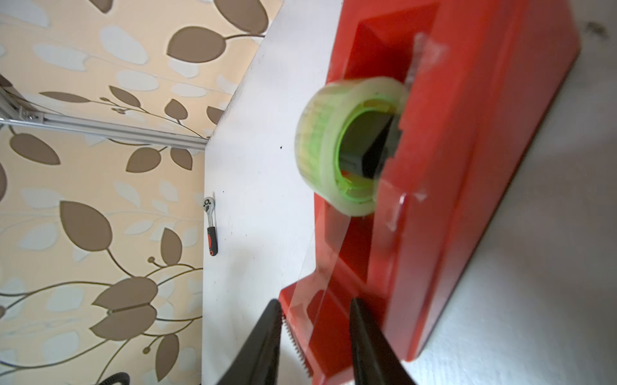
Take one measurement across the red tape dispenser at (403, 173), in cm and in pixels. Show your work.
Real size ≈ 8.6 cm
Edge pixels: (301, 119), (490, 219)
Apparent size = √((490 − 301)² + (219 − 119)²) = 214 px
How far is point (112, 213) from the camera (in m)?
0.62
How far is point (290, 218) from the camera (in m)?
0.24
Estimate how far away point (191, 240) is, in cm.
72.5
